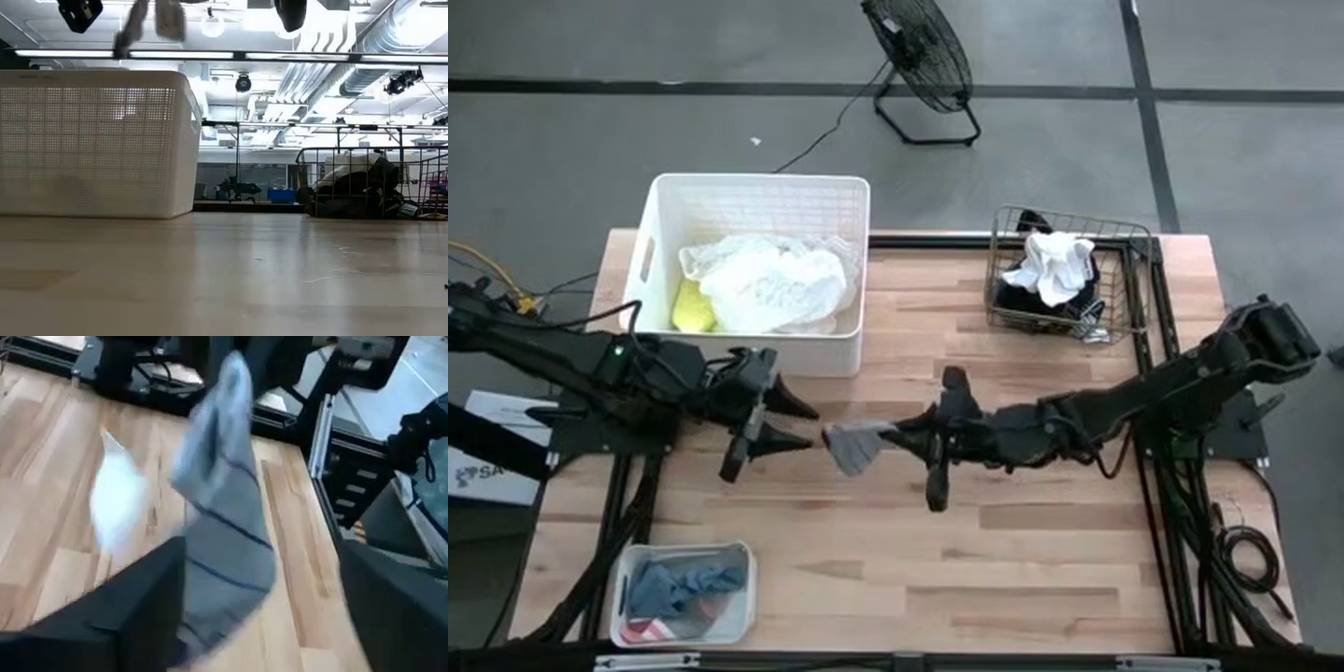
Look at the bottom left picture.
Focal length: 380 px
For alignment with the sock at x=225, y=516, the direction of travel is left.
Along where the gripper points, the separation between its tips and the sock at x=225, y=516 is 0.04m.
